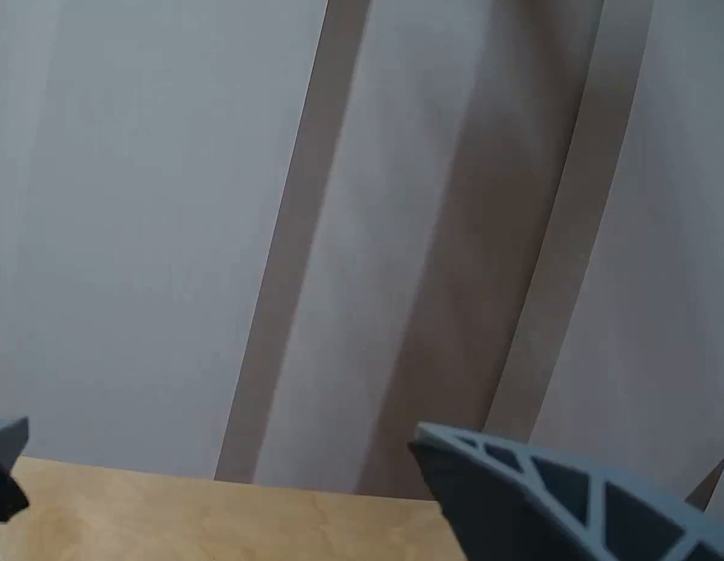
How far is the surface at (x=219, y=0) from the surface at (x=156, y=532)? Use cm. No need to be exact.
~101 centimetres
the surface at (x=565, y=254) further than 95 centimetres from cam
yes
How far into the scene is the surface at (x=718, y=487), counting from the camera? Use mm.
The surface at (x=718, y=487) sits about 1978 millimetres away.
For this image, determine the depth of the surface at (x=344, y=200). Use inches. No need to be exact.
Maybe 57 inches.
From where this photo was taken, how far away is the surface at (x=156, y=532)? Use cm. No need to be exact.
31 centimetres or so.
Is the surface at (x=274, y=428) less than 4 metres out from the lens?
yes
